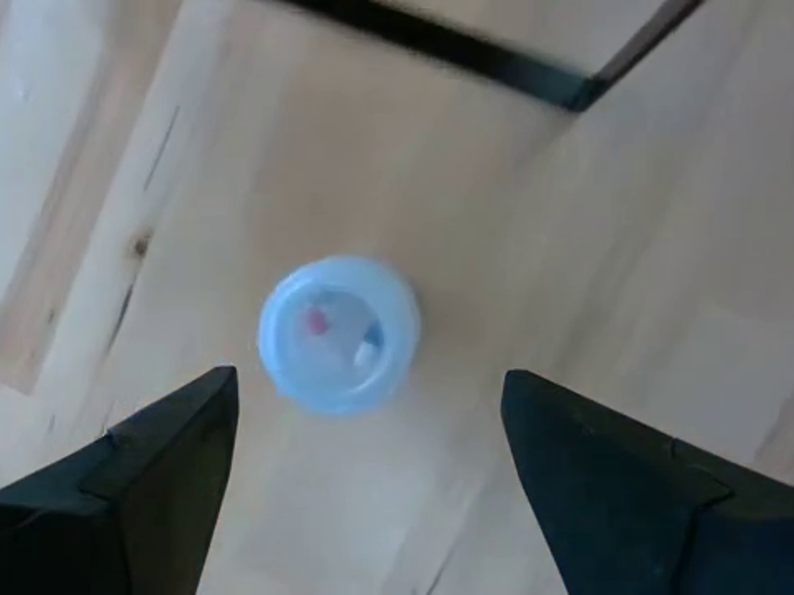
Does the hand's line of travel pass the small white bottle at (341, 331) at a distance of 1 inch or less? Reply YES or NO. Answer: YES
How far in the gripper's pointing direction does the small white bottle at (341, 331) lie beyond the fingertips, in inches? No need to be exact. Answer: approx. 2 inches
